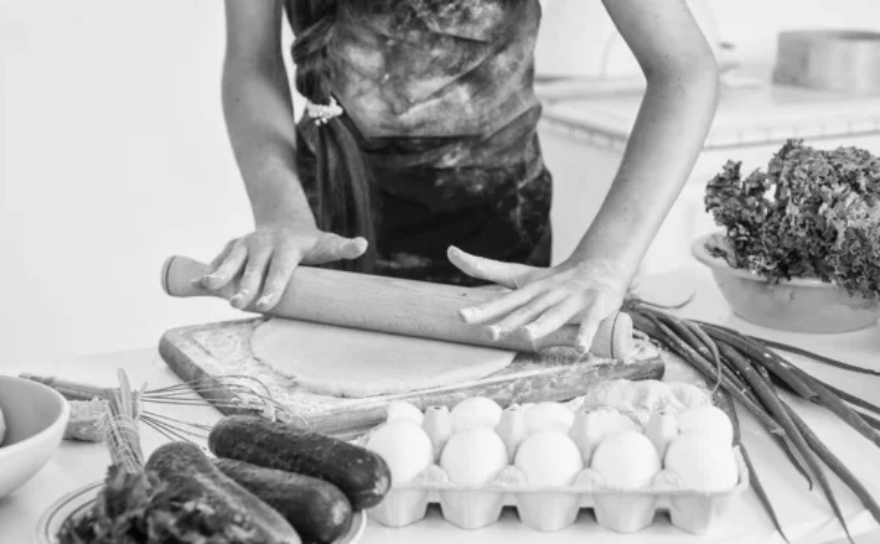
1. 0.1 ft: is the rolling pin at [395, 310] wider than that?
Yes
2. What depth would a depth sensor at the camera report for the rolling pin at [395, 310]? A rough figure will do.
5 ft
3. Identify whichever of the metal whisk at [185, 396] and the egg at [701, 462] lies farther from the camera.
The metal whisk
4. Which one is farther, camera-wise: the cardboard egg carton at [580, 489] or the rolled dough at [368, 359]?
The rolled dough
